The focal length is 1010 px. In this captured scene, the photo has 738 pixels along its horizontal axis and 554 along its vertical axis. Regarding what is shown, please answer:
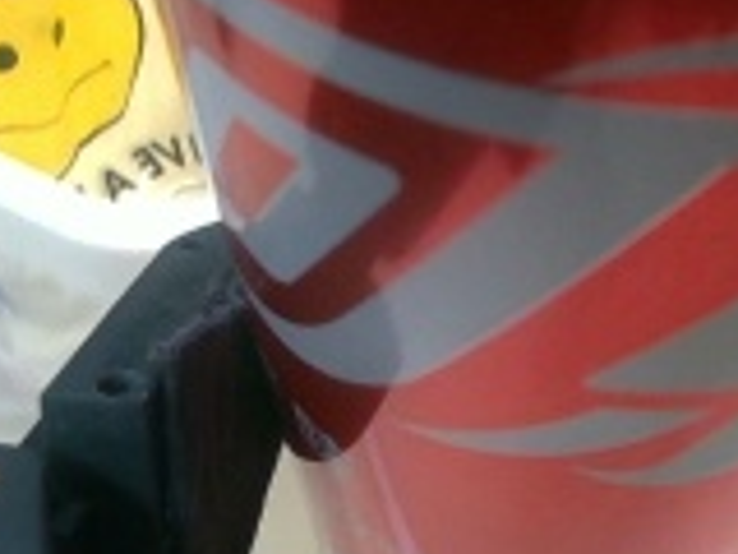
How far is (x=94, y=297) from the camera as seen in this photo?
0.180 m

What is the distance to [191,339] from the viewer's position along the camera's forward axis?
79 millimetres

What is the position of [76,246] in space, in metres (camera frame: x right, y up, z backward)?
(-0.048, 0.005, -0.172)

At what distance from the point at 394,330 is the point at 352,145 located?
1.5 centimetres

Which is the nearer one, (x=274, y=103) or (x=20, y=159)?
(x=274, y=103)

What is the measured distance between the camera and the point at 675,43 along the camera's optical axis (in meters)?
0.041

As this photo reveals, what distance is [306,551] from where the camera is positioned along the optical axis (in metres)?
0.277

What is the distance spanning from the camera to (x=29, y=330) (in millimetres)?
211

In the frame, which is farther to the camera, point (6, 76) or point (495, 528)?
point (6, 76)

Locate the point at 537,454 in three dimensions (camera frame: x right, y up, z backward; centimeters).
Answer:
(1.1, -1.1, -6.5)

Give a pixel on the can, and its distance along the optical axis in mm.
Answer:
(601, 117), 44 mm

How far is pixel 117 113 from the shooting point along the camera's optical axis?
0.336m

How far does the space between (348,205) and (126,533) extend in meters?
0.033

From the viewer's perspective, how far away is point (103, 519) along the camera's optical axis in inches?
2.90

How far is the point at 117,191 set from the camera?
34.9 cm

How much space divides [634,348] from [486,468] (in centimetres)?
1.6

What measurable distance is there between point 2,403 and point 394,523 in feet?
0.548

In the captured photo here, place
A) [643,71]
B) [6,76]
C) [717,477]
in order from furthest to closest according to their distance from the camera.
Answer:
[6,76] → [717,477] → [643,71]
